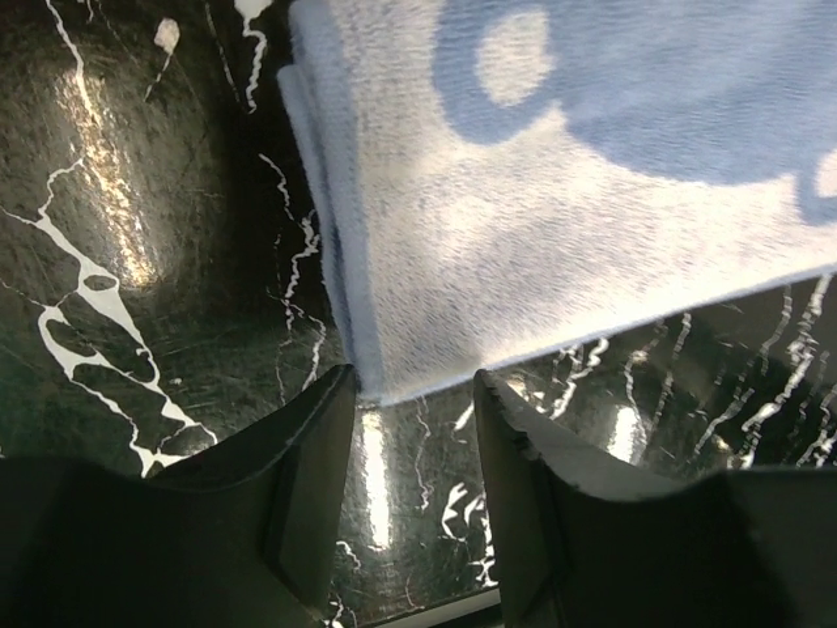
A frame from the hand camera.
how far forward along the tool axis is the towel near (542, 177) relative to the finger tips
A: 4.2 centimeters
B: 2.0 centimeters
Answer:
A: 4.2 centimeters
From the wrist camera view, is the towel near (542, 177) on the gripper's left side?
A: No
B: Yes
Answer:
A: No
